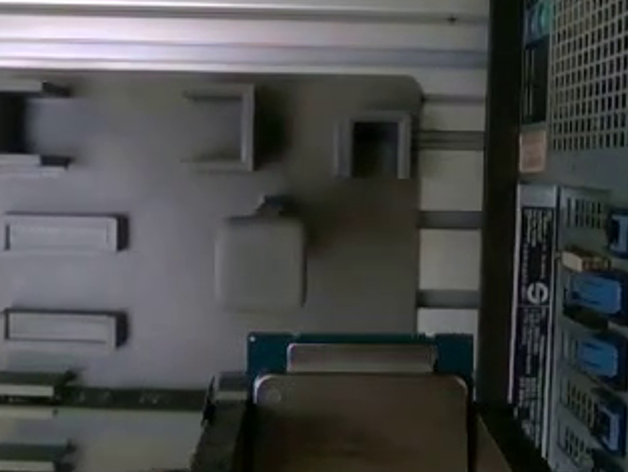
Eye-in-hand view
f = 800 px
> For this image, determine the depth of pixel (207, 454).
Close to 13.5cm.
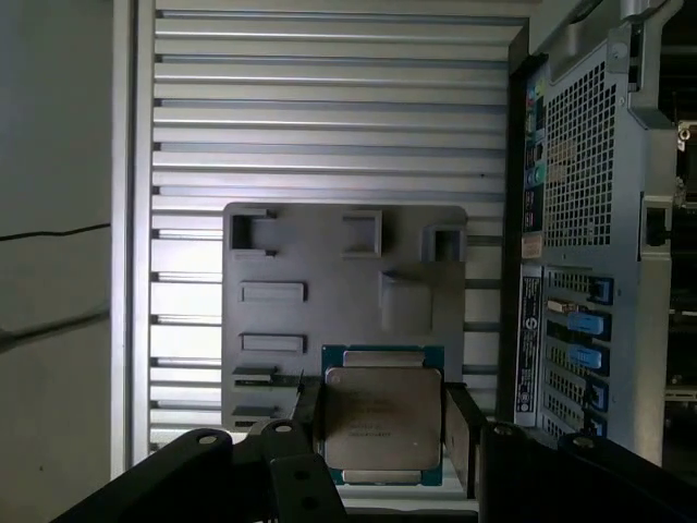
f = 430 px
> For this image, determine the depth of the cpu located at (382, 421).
Close to 15.7cm.
